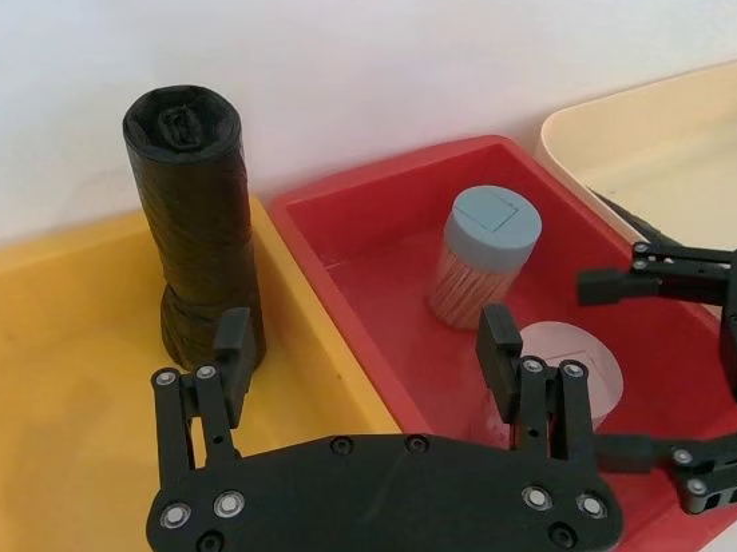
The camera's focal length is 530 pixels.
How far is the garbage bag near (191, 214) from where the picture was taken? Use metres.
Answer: 0.194m or so.
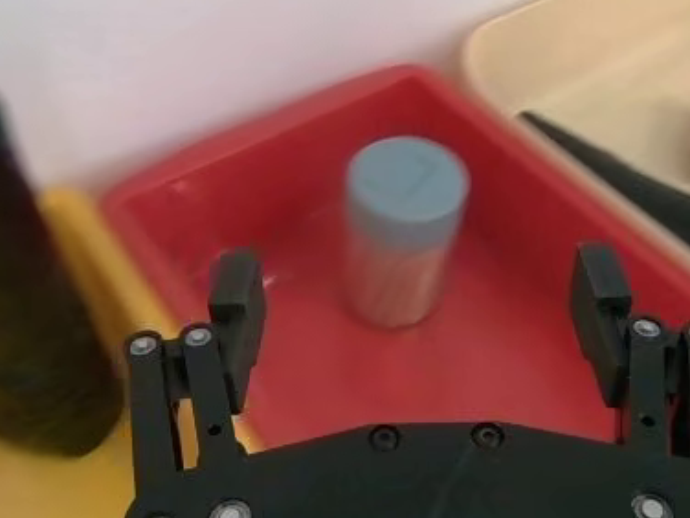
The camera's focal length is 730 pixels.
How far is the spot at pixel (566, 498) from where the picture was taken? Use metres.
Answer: 0.095m or so.
